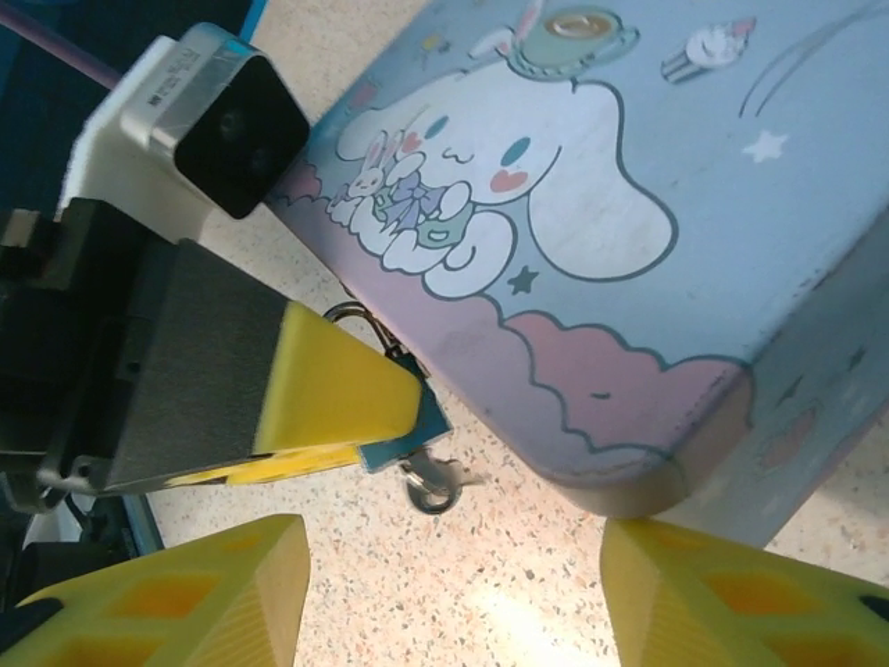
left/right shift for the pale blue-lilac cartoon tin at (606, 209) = 27 millimeters right.
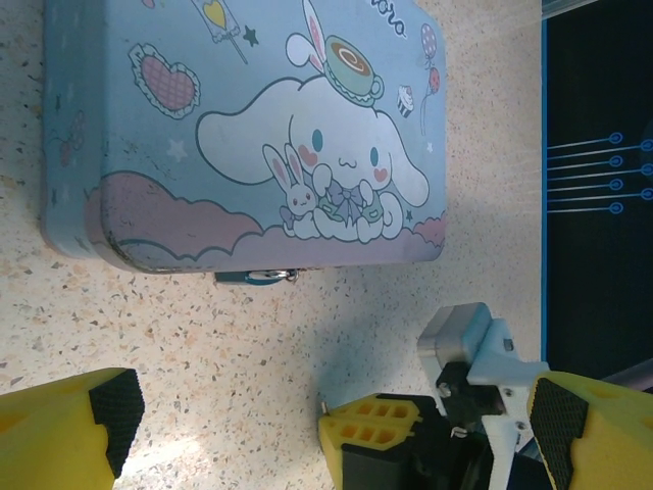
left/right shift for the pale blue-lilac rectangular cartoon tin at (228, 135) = 32 millimeters left.
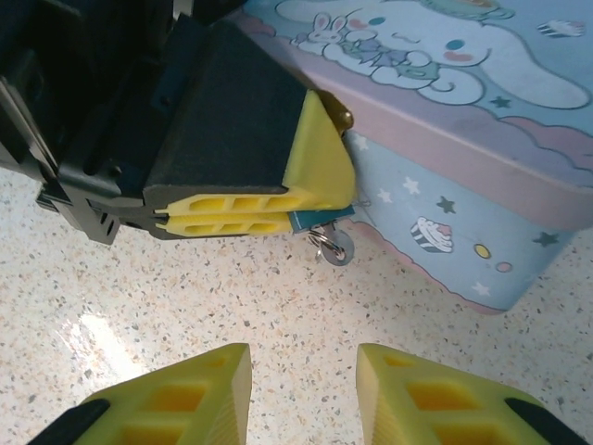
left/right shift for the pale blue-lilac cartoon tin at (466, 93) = 50 millimeters right.
